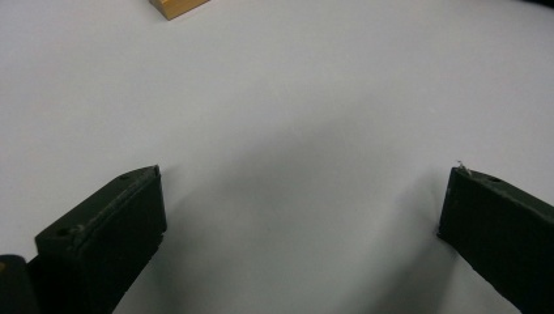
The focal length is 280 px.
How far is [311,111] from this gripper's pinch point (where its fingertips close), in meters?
0.03

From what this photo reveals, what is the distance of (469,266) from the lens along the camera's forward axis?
0.09 m

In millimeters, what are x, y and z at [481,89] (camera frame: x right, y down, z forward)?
(84, -28, 116)

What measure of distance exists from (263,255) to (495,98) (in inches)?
4.37

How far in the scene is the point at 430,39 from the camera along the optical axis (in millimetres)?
141

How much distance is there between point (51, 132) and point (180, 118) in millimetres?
48

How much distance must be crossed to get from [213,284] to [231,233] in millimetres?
22

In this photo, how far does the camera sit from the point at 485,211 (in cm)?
7.2

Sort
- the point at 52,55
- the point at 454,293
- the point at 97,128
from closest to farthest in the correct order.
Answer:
the point at 454,293 → the point at 97,128 → the point at 52,55

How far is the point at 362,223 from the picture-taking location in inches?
4.12

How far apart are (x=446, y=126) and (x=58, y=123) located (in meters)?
0.15

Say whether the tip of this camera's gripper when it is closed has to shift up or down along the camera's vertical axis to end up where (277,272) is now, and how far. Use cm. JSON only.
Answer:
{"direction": "down", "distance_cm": 3.2}

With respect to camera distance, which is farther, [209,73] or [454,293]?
[209,73]

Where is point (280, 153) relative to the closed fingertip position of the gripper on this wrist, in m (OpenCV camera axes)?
(-0.008, -0.009, 0.003)

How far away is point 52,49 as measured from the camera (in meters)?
0.13

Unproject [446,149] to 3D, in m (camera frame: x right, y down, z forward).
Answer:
(0.060, -0.003, 0.100)

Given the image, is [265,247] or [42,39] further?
[42,39]

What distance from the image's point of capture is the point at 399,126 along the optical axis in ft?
0.40

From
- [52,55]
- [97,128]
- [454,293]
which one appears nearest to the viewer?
[454,293]

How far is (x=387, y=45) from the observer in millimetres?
140

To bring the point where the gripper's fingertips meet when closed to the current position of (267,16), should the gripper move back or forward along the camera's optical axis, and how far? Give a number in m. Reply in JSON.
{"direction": "forward", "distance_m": 0.035}

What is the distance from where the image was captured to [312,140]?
4.67 inches

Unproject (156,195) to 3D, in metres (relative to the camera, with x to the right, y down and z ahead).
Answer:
(-0.035, 0.011, 0.083)

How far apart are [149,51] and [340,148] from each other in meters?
0.10

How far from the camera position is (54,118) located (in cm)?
11.0

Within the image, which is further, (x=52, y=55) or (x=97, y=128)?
(x=52, y=55)
